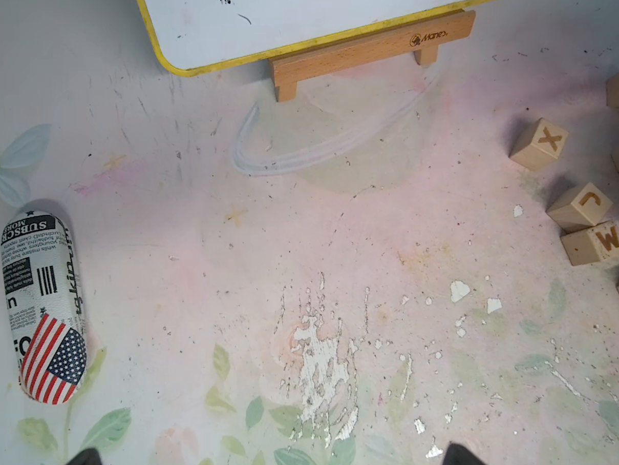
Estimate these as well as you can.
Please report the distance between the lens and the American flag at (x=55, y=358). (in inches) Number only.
11.6
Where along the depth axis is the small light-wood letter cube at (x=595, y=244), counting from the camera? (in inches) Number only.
12.3
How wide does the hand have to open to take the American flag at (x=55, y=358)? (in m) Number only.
0.050
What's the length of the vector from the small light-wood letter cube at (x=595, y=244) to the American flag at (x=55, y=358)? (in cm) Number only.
48.6
